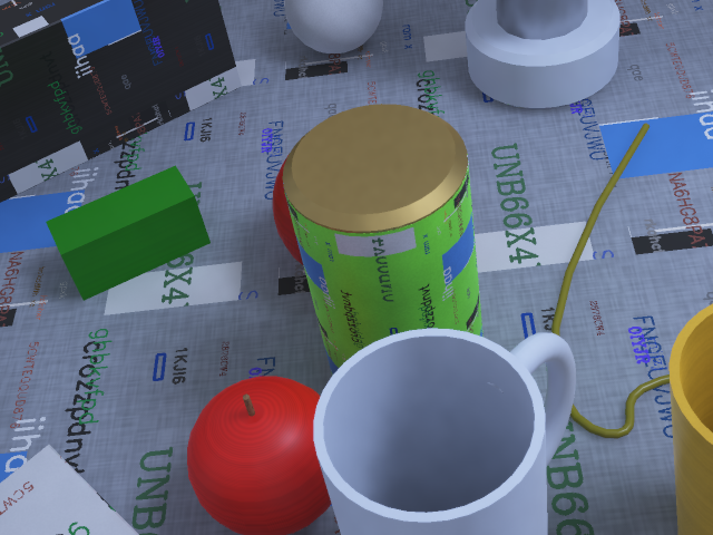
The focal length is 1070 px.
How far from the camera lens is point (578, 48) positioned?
21.34 inches

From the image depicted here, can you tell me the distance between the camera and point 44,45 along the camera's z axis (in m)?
0.537

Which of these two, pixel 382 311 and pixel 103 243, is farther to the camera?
pixel 103 243

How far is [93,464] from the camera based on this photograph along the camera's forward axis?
45.2cm

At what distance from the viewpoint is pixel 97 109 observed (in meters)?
0.575

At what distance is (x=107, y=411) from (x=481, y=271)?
0.592 feet

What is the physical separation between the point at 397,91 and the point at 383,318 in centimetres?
23.8

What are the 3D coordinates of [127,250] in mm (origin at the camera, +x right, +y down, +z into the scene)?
(-110, -8, 511)

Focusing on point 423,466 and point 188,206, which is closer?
point 423,466

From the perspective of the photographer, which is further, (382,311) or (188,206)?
(188,206)

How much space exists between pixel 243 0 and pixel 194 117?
4.56 inches

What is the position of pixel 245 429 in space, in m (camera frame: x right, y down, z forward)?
(-0.040, 0.058, 0.384)

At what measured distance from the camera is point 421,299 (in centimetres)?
38.3

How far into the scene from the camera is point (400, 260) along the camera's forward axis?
0.366 metres

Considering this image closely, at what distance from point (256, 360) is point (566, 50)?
22.4cm

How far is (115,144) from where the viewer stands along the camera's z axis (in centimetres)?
59.4

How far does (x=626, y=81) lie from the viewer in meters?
0.573
